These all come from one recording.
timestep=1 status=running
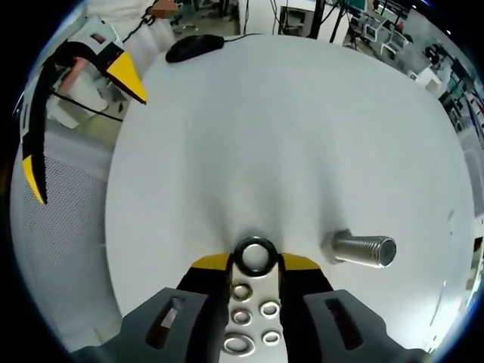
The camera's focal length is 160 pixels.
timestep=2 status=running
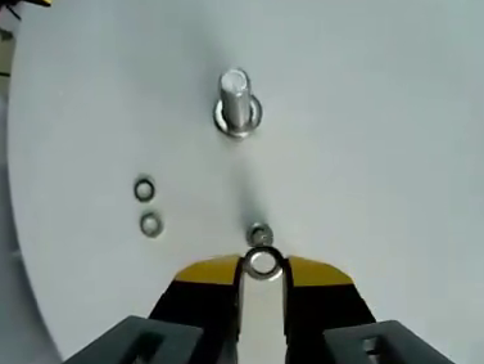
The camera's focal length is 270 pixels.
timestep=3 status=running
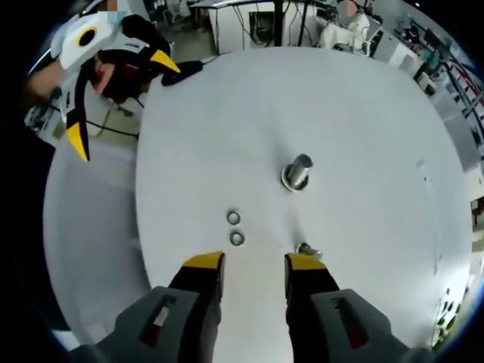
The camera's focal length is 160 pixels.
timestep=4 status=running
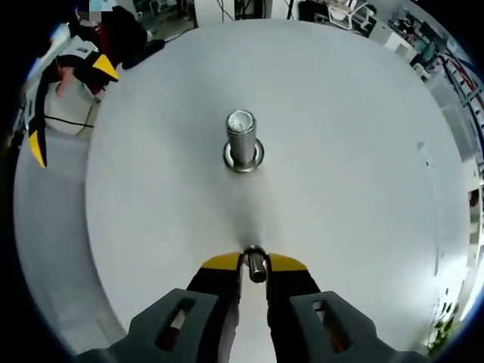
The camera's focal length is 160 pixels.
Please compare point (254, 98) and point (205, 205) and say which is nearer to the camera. point (205, 205)
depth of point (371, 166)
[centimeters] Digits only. 15.6
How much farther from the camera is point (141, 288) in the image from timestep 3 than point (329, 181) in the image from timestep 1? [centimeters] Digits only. 4.7
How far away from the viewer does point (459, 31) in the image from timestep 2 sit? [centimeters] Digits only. 22.6
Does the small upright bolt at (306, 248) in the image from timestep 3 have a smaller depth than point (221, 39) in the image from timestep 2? Yes.
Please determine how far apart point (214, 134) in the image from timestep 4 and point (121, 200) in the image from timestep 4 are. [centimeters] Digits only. 13.8
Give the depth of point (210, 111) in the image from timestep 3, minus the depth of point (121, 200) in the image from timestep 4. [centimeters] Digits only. 11.3
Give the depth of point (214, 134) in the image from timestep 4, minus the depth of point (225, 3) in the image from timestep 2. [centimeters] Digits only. -6.7
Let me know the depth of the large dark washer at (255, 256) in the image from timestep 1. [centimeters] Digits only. 12.2
